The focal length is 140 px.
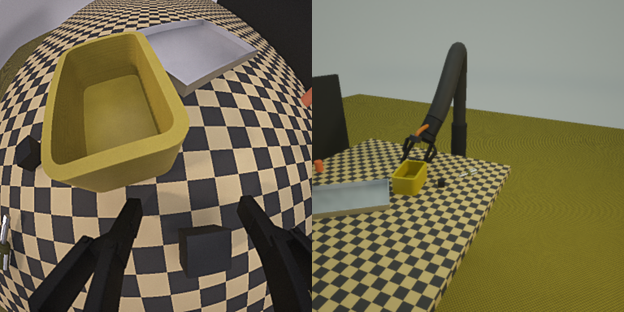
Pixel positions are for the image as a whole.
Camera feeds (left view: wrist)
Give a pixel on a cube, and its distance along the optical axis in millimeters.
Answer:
[205,250], 73 millimeters

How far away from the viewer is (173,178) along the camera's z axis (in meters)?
0.120

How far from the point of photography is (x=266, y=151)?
0.130m

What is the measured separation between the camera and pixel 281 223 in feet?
0.335

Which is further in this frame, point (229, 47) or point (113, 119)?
point (229, 47)

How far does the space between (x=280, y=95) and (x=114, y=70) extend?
0.259m

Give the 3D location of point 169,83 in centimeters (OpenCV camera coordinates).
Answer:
(0.7, -4.3, 7.9)

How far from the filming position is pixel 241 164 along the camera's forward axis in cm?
12.4

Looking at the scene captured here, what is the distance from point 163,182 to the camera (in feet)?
0.389

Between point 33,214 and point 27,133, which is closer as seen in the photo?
point 33,214

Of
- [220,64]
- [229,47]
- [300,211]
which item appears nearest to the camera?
[300,211]

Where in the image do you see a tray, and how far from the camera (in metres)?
[196, 51], 0.181 metres

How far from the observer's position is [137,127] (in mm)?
132

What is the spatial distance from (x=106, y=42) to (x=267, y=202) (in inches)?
9.01

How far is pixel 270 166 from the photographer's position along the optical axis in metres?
0.124

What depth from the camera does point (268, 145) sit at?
13.2 cm

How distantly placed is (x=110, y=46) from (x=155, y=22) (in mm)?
233

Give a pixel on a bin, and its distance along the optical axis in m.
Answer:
[111,115], 0.136 m

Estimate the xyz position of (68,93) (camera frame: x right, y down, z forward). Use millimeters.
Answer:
(-76, -52, 100)

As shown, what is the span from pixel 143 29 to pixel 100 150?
221 millimetres

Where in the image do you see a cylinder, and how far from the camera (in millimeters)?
(309,96), 146 millimeters
